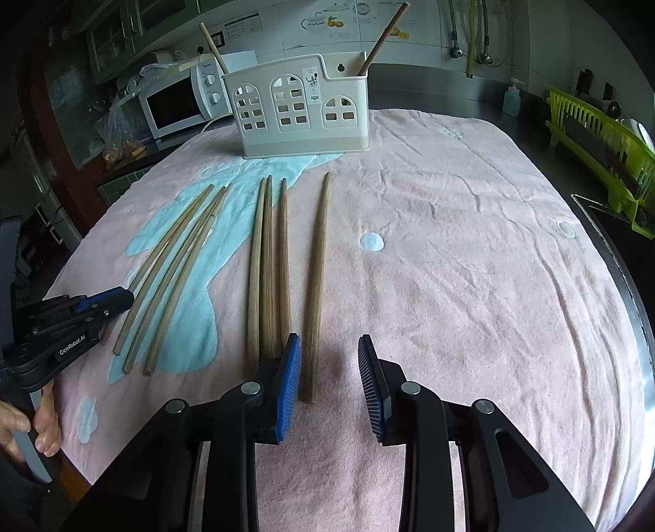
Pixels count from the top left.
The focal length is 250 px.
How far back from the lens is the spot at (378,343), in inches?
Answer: It's roughly 5.6in from the lens.
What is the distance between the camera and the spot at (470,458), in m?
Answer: 0.053m or so.
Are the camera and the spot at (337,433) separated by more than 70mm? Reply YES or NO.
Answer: YES.
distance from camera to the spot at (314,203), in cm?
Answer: 23.9cm.
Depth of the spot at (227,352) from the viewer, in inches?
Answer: It's roughly 5.9in from the lens.
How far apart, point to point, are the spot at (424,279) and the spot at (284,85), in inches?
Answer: It's about 11.1in.
